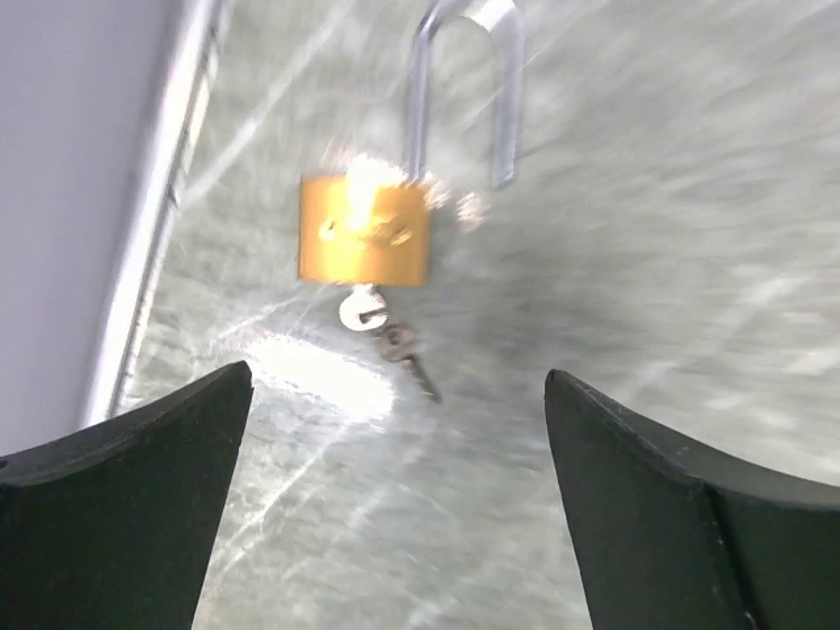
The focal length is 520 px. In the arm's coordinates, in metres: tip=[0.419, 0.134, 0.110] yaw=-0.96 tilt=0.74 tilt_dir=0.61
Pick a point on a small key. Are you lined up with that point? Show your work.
Small key: pixel (398, 341)
Spot straight below the gripper: (408, 326)
Gap right in the picture ≈ -0.004 m
Gap up in the picture ≈ -0.008 m
Picture right, in the arm's axes = (cos(yaw), sin(yaw)) = (cos(-0.96), sin(-0.96)) = (0.574, -0.819)
Picture up, in the arm's axes = (-sin(yaw), cos(yaw)) = (0.819, 0.574)
Move = gap right * picture right + gap up * picture up = -0.004 * (0.574, -0.819) + (-0.008) * (0.819, 0.574) = (-0.009, -0.001) m
New position = tip + move = (0.419, 0.134) + (-0.009, -0.001) = (0.410, 0.133) m
Distance to move = sqrt((-0.009)^2 + (-0.001)^2) = 0.009 m
Lined up (within 0.02 m)? 0.009 < 0.02, so yes
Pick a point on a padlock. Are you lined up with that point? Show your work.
Padlock: pixel (365, 230)
Spot straight below the gripper: (408, 326)
Gap right in the picture ≈ -0.019 m
Gap up in the picture ≈ 0.045 m
Picture right, in the arm's axes = (cos(yaw), sin(yaw)) = (cos(-0.96), sin(-0.96)) = (0.574, -0.819)
Picture up, in the arm's axes = (-sin(yaw), cos(yaw)) = (0.819, 0.574)
Move = gap right * picture right + gap up * picture up = -0.019 * (0.574, -0.819) + 0.045 * (0.819, 0.574) = (0.026, 0.041) m
New position = tip + move = (0.419, 0.134) + (0.026, 0.041) = (0.445, 0.175) m
Distance to move = sqrt(0.026^2 + 0.041^2) = 0.049 m
Lined up (within 0.02 m)? 0.049 >= 0.02, so no
